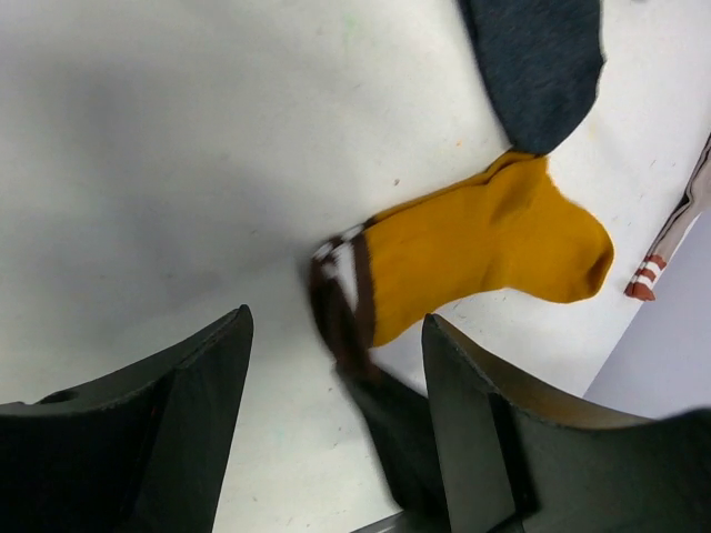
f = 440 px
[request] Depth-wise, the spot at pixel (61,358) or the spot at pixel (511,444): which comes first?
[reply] The spot at pixel (511,444)
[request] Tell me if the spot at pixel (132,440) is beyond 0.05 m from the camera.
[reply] Yes
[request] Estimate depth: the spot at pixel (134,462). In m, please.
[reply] Roughly 0.07 m
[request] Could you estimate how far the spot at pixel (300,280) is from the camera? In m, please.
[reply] Roughly 0.20 m
